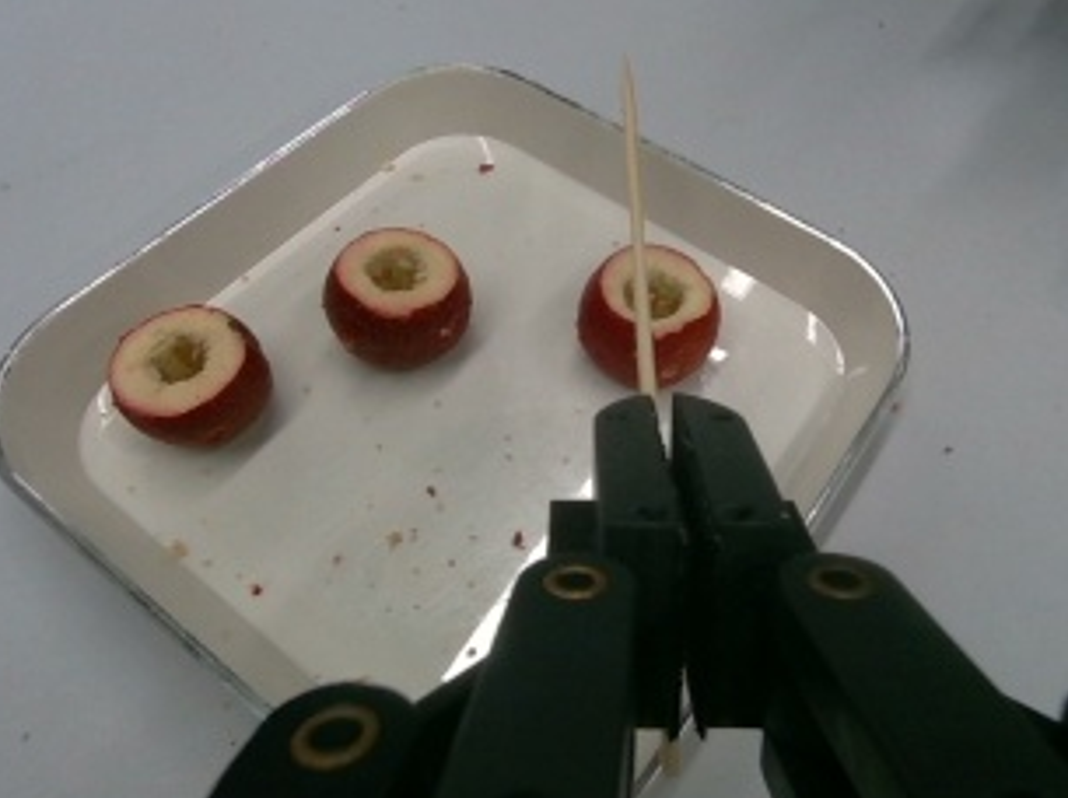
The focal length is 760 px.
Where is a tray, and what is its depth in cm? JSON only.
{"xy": [323, 547], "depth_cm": 15.0}
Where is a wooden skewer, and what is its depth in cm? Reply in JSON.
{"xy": [649, 372], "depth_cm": 14.5}
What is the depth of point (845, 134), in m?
0.227
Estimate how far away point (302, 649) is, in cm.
14.0
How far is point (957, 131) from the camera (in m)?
0.230
